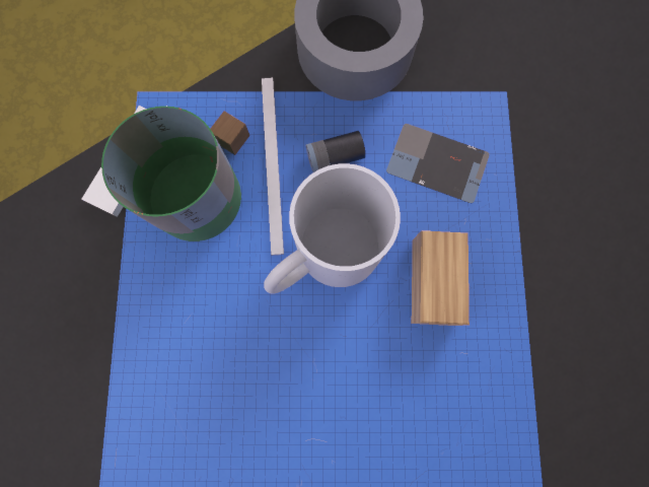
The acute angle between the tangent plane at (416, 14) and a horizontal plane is 0°.
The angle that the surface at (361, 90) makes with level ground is 90°.
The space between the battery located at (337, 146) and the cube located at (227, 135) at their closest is 56 mm.
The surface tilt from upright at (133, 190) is 1°.
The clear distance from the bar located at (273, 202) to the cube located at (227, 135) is 14 mm.
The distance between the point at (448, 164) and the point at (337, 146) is 109 mm.
